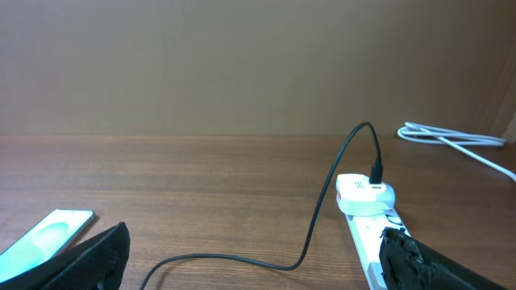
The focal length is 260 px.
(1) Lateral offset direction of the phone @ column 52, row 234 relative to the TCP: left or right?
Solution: Should be left.
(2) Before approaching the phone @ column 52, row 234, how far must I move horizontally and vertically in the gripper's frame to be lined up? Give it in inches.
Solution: You'd move 10.6 inches left and 7.0 inches down.
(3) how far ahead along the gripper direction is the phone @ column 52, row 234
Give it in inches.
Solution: Roughly 7.4 inches ahead of the tips.
